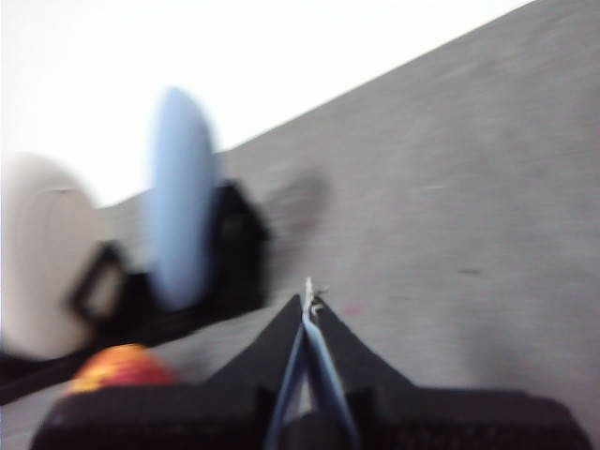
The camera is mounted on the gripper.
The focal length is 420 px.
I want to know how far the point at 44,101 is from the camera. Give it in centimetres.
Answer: 76.2
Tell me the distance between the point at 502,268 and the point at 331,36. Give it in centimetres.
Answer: 55.0
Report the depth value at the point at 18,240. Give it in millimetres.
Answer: 342
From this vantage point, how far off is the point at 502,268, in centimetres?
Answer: 28.8
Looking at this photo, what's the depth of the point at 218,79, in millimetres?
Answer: 742
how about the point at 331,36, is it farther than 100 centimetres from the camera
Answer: nope
